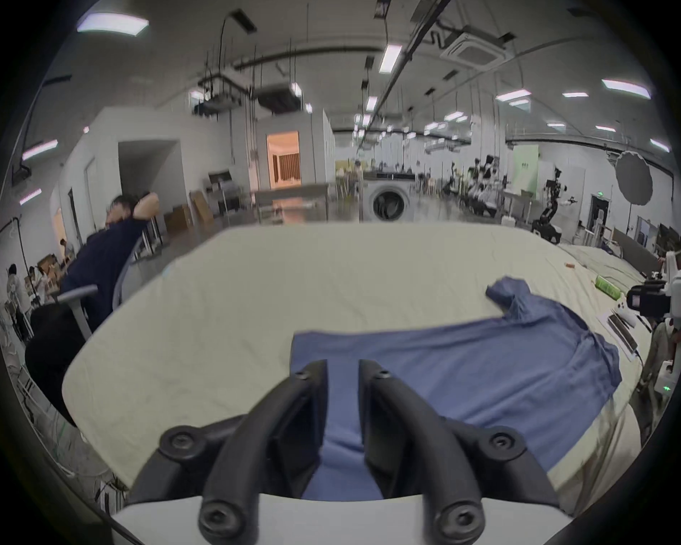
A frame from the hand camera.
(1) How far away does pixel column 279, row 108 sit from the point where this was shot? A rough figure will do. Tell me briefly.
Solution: Roughly 4.7 m from the viewpoint.
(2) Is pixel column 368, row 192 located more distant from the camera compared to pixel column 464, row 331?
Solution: Yes.
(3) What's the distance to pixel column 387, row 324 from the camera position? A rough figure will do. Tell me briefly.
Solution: Around 0.4 m.
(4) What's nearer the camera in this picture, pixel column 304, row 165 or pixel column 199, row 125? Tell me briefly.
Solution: Pixel column 199, row 125.
